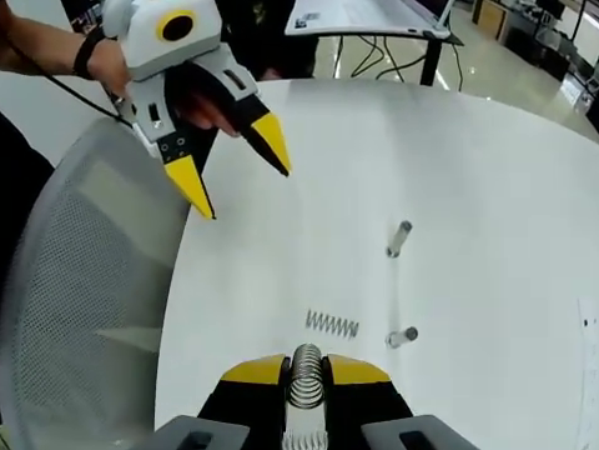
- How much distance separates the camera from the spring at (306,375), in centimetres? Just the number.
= 10.7
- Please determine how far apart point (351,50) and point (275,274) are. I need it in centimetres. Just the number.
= 241.1
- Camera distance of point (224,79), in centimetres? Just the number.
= 18.0
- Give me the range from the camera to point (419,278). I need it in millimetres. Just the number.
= 261
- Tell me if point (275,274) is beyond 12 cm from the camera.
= yes
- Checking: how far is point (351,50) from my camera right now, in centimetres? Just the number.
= 198.3
